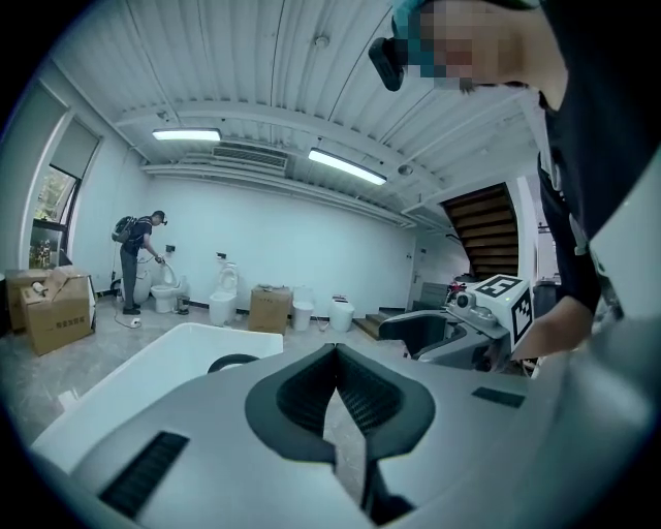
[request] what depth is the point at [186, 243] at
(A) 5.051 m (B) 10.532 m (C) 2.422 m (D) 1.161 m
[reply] C
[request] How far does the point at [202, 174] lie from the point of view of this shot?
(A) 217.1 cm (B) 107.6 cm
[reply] A
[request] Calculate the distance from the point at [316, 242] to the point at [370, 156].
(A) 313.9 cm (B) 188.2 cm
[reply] B
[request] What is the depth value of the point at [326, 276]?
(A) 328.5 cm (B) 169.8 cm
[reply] A
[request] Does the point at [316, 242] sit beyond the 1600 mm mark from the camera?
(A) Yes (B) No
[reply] A
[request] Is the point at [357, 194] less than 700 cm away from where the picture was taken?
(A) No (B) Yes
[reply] B
